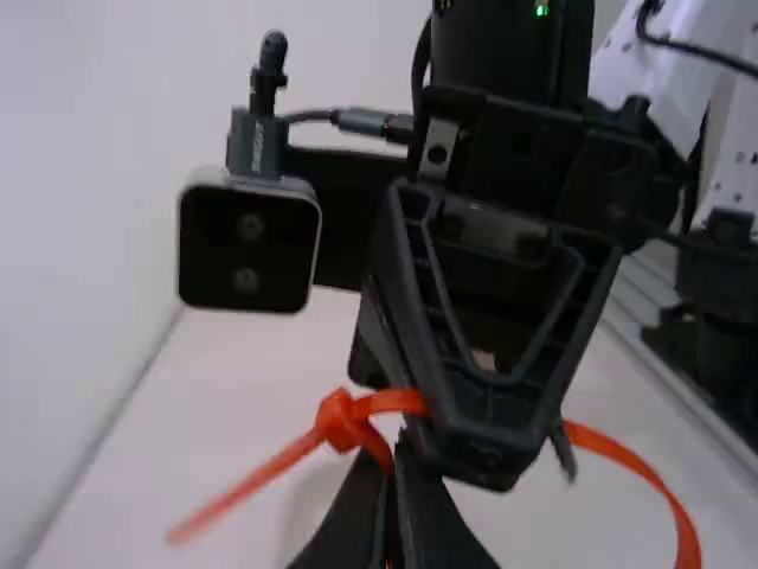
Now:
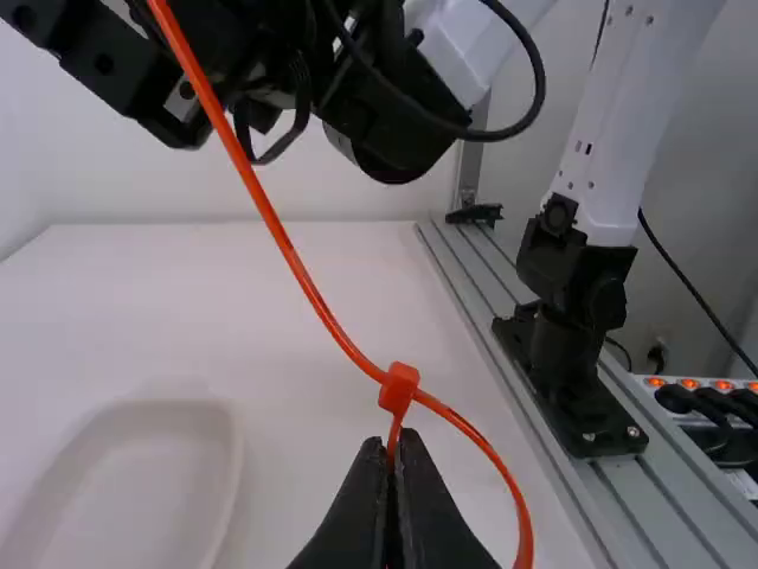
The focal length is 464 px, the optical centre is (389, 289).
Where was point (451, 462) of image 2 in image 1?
[635, 490]
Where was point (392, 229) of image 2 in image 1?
hidden
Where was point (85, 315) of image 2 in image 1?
[247, 387]
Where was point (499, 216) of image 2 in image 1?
hidden
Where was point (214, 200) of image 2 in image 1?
hidden
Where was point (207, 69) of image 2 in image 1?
moved
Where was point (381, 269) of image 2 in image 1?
hidden
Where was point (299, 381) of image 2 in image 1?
hidden
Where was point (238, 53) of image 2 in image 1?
moved
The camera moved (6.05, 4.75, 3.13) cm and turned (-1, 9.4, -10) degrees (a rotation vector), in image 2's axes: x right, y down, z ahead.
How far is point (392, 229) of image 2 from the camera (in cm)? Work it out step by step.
Same point in image 1: hidden, so can't triangulate
Depth ~ 90.5 cm
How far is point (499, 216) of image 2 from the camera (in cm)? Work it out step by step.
Same point in image 1: hidden, so can't triangulate
Depth ~ 83.2 cm
